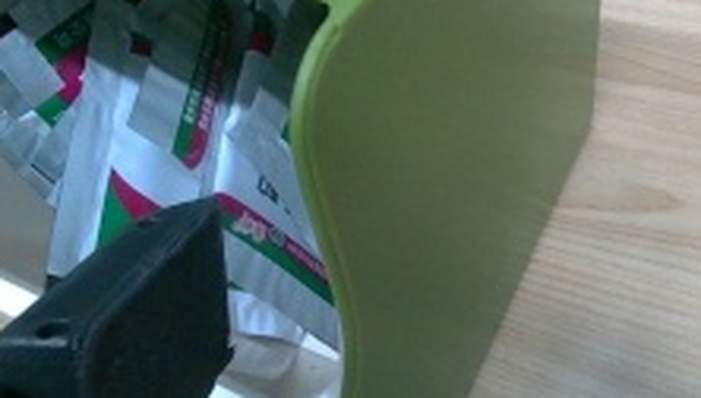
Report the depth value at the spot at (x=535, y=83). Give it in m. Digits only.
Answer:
0.160
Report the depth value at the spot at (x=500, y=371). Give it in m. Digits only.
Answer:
0.185
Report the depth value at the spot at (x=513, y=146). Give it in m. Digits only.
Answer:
0.158
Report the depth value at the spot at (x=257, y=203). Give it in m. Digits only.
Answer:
0.148
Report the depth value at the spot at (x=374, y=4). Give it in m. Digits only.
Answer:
0.088
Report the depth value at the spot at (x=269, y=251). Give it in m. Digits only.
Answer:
0.151
